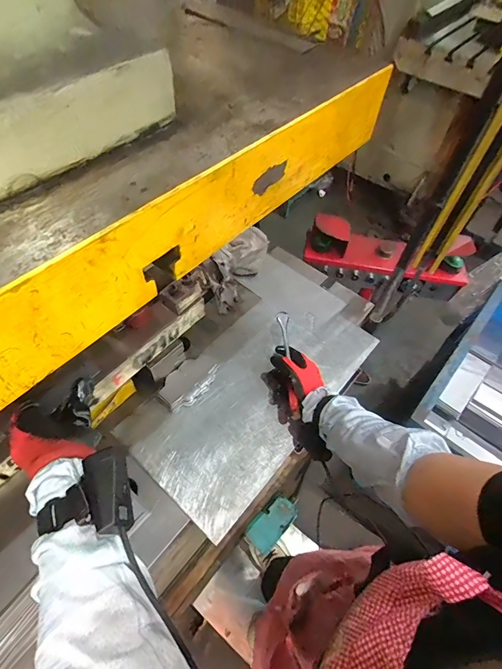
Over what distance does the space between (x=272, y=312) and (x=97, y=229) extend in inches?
23.18

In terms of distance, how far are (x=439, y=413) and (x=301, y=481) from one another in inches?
24.24

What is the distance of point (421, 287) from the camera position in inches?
51.94

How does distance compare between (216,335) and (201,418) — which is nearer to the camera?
(201,418)

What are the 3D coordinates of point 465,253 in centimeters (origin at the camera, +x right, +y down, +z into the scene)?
(73.8, -27.9, 123.0)

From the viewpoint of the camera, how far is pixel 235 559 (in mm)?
1225

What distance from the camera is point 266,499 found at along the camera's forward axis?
1.279 m

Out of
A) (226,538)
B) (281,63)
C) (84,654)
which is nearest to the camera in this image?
(84,654)

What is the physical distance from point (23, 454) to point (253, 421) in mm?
379

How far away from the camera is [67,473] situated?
335 millimetres

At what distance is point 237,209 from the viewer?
34.5cm

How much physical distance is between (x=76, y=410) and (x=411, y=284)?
122.9cm

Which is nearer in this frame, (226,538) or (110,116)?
(110,116)

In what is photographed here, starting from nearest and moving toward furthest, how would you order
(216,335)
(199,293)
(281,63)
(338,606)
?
(338,606) → (281,63) → (199,293) → (216,335)

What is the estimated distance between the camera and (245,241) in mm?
878

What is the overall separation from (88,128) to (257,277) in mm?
610

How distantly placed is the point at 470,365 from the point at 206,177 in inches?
60.61

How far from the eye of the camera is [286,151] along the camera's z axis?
35.7cm

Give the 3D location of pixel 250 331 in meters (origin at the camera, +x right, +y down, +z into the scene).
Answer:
(-0.001, -0.006, 0.772)

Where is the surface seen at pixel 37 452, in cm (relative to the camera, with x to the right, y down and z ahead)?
(-21.1, 11.7, 35.4)

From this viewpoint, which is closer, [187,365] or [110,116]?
[110,116]

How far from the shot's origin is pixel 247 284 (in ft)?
2.766

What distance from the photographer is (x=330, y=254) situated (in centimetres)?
128.0
